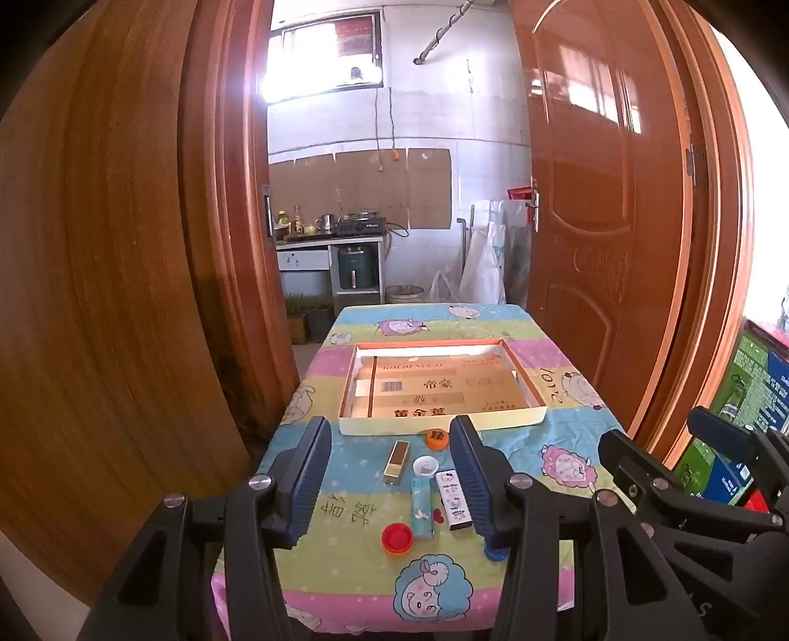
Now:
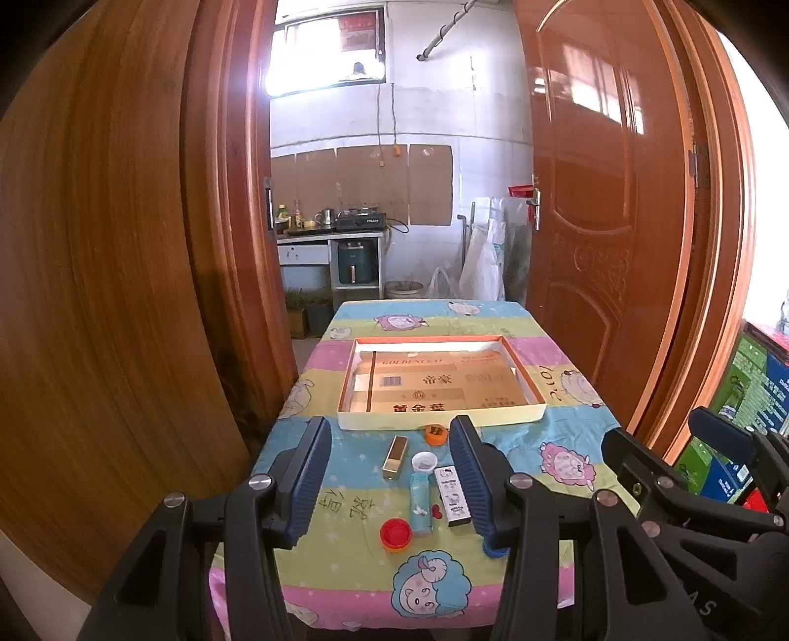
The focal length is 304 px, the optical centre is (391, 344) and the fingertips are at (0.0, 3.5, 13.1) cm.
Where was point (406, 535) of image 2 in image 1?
[408, 539]
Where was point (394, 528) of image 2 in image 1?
[396, 532]
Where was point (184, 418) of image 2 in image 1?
[188, 425]
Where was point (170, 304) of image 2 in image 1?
[170, 310]
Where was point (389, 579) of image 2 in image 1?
[391, 583]
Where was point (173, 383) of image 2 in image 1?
[177, 390]
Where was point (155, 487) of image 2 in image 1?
[156, 492]
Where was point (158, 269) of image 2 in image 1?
[157, 276]
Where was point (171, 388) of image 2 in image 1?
[176, 395]
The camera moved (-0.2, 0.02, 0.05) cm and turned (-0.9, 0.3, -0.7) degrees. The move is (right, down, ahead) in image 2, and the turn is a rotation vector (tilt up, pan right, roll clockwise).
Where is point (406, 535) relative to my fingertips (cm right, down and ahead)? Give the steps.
Match in image 1: (408, 539)
Lens distortion: too large to triangulate
Depth ≈ 24.9 cm
Right of the camera ≈ 1.5 cm
Down from the camera ≈ 18.2 cm
From the fingertips = (right, down, depth) − fingertips = (1.5, 18.2, 24.9) − (0.0, 3.5, 13.1) = (1.5, 14.7, 11.8) cm
Would the fingertips close on that exact spot? no
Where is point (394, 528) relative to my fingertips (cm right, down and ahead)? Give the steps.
Match in image 1: (396, 532)
Lens distortion: too large to triangulate
Depth ≈ 25.5 cm
Right of the camera ≈ 0.3 cm
Down from the camera ≈ 17.8 cm
From the fingertips = (right, down, depth) − fingertips = (0.3, 17.8, 25.5) − (0.0, 3.5, 13.1) = (0.3, 14.3, 12.4) cm
Would the fingertips close on that exact spot? no
